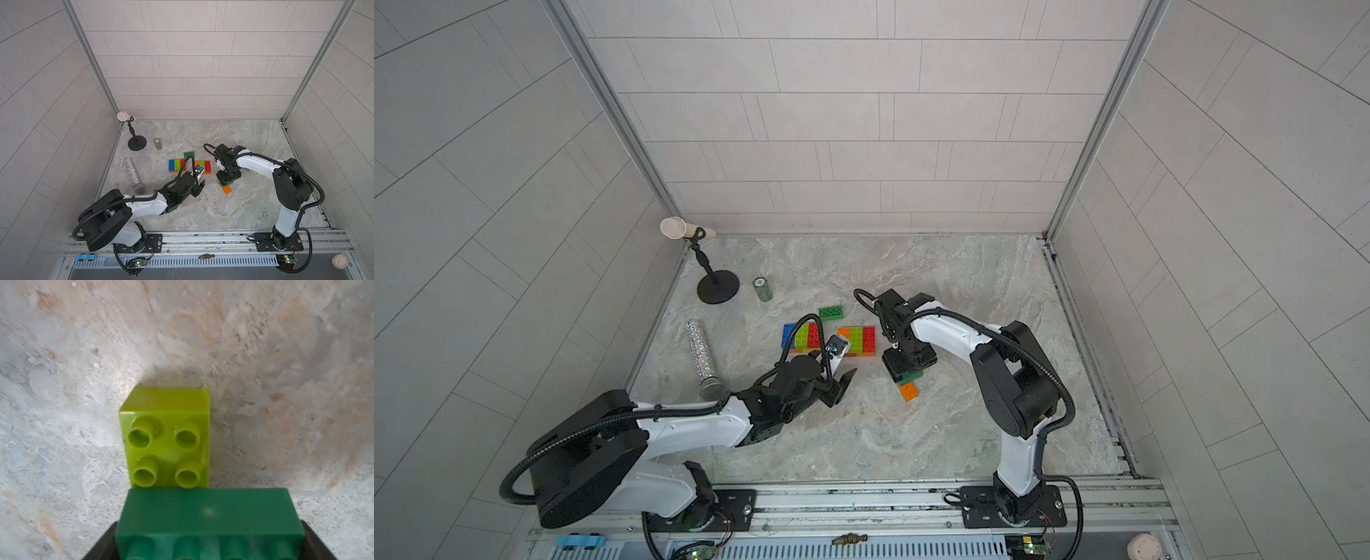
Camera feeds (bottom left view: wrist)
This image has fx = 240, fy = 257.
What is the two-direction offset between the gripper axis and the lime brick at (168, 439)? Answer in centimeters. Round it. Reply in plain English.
1 centimetre left and 4 centimetres up.
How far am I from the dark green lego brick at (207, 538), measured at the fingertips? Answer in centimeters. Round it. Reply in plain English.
I estimate 2 centimetres.
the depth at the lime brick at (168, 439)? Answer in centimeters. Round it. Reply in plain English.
That's 8 centimetres.
